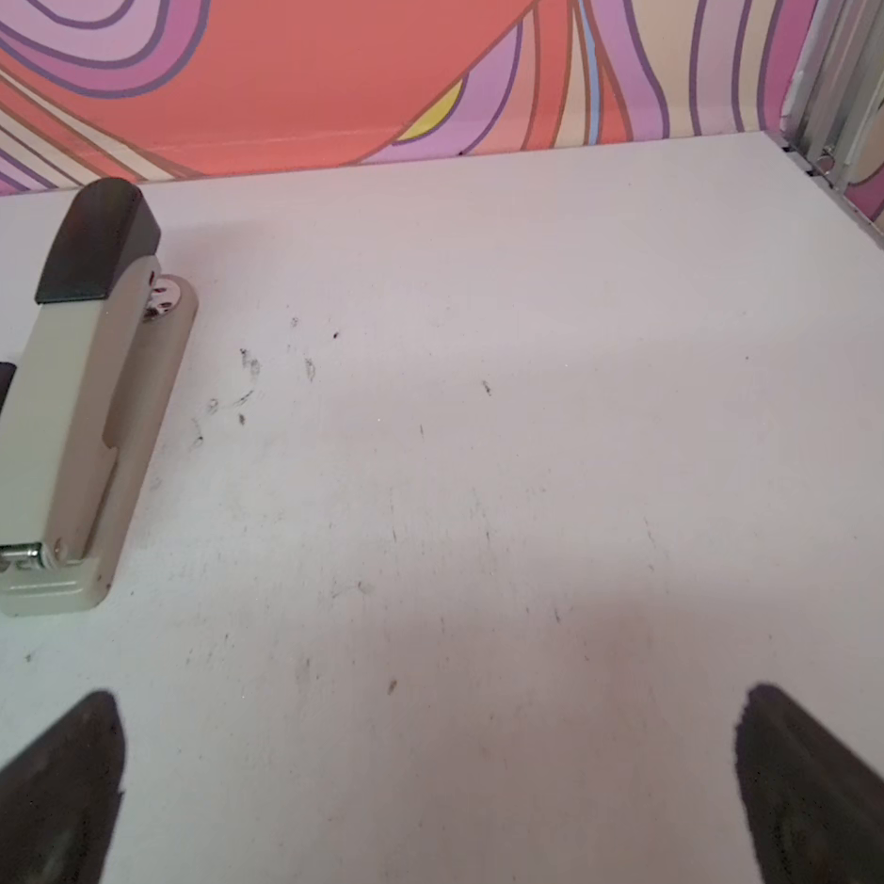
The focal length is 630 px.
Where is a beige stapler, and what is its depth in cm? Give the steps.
Position in the image: (74, 440)
Edges: (21, 613), (145, 203)
Span in the image = √((145 − 21)² + (613 − 203)²) = 428 px
True span ≈ 14.8 cm
Distance = focal length × true span / span in the image = 630 × 14.8 / 428 = 21.8 cm
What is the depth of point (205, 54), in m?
0.383
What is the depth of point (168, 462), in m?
0.241
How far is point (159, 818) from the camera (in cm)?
16.1
